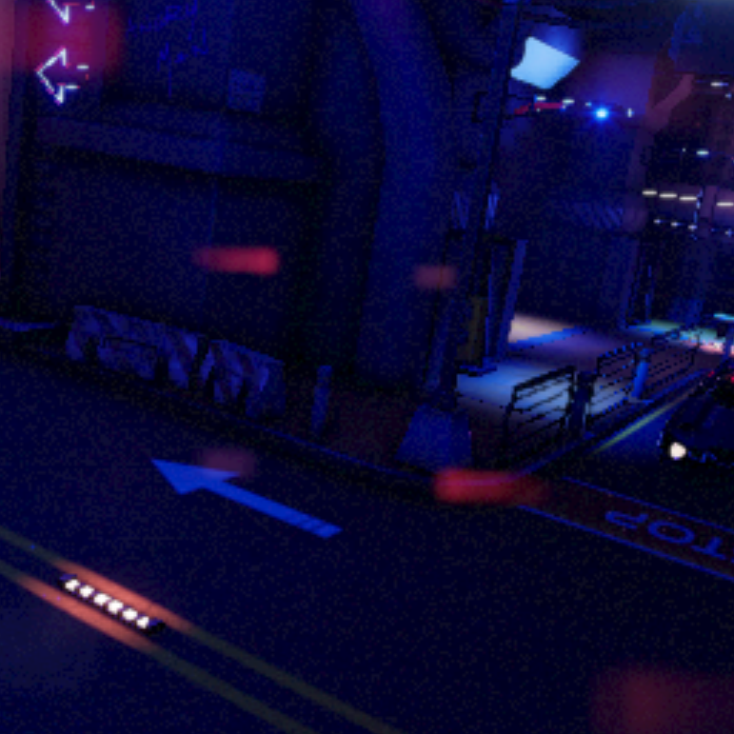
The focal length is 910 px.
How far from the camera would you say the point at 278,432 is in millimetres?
13397

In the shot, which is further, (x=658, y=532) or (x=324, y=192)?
(x=324, y=192)

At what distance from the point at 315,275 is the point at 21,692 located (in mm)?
11613

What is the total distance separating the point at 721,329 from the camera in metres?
29.4

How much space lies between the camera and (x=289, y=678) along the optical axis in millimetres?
7668

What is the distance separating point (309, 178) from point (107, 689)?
37.0ft

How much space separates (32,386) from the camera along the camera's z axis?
14.4 m

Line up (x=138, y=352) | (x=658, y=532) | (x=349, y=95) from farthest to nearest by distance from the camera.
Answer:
1. (x=349, y=95)
2. (x=138, y=352)
3. (x=658, y=532)

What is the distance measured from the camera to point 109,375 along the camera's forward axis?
14971mm

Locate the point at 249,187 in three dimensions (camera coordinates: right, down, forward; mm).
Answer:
(-2043, -3107, 15677)

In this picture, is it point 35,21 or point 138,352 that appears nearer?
point 138,352

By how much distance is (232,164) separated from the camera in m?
14.7

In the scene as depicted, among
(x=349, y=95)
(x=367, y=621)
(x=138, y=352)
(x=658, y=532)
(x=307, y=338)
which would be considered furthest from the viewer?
(x=307, y=338)

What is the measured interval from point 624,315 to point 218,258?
1799 cm

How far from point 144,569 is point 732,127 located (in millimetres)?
27846

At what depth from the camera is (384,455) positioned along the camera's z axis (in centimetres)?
1312

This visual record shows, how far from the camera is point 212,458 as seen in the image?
12.5 m

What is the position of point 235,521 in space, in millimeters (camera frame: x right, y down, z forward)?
(-1540, 1784, 10579)

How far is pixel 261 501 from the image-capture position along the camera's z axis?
11.3 metres

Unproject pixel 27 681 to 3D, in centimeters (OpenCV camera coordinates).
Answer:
(-265, 244, 706)

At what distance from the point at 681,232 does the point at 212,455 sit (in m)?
23.6

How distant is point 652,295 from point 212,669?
2704 centimetres
